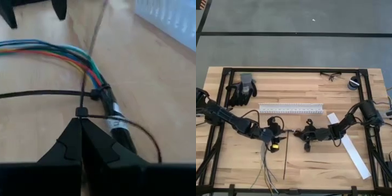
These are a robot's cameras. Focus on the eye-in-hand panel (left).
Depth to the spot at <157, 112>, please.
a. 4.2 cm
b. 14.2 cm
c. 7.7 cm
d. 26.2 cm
b.
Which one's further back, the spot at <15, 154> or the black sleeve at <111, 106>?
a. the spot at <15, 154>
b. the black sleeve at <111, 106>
b.
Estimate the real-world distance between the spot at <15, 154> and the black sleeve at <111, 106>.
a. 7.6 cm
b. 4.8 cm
a.
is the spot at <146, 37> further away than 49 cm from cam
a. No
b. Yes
a.
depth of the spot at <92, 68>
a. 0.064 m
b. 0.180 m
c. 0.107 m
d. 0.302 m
b.
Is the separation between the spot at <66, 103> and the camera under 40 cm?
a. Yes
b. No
a.
